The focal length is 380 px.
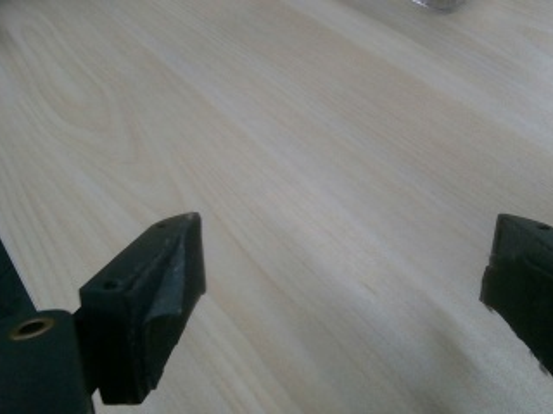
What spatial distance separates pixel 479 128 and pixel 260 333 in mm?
127

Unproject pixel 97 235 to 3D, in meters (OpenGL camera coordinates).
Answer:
(-0.075, -0.012, -0.166)

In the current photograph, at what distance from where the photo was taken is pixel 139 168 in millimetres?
181

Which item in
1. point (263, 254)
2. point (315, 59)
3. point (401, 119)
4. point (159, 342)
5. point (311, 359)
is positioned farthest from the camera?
point (315, 59)

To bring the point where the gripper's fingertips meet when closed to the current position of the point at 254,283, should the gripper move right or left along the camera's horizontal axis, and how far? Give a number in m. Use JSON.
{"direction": "left", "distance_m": 0.027}

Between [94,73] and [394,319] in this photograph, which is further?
[94,73]

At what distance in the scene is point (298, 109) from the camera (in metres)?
0.182

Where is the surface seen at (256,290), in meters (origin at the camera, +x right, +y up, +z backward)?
(-0.007, -0.031, -0.141)

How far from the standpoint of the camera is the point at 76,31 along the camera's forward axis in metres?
0.246

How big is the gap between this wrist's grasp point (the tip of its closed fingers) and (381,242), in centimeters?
3.7

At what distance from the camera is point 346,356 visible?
0.124 metres

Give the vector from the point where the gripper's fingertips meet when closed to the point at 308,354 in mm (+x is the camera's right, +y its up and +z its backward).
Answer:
(-8, -44, -15)

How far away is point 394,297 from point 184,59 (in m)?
0.171

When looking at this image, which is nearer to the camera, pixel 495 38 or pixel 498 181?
pixel 498 181

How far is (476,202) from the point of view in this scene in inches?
5.59

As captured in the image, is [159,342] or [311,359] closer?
[159,342]

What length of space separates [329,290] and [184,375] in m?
0.057

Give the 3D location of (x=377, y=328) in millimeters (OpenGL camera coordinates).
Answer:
(35, -42, -126)

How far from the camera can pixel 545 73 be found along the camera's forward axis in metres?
0.168

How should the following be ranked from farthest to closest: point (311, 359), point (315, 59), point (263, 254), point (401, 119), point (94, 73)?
1. point (94, 73)
2. point (315, 59)
3. point (401, 119)
4. point (263, 254)
5. point (311, 359)

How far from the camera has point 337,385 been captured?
120mm

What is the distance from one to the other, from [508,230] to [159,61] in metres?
0.201

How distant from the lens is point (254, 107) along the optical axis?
188mm

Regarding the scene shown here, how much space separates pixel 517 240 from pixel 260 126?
0.127 metres

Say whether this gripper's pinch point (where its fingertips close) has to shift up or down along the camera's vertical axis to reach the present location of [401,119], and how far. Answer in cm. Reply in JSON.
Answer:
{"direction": "up", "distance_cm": 4.7}

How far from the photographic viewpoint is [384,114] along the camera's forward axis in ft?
0.563

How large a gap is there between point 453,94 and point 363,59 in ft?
0.163
